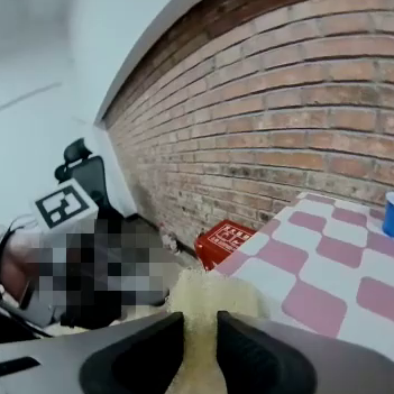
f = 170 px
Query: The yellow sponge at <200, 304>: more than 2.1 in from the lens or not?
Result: yes
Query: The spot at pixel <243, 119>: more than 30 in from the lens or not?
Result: no
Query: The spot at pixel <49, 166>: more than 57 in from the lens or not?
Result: yes
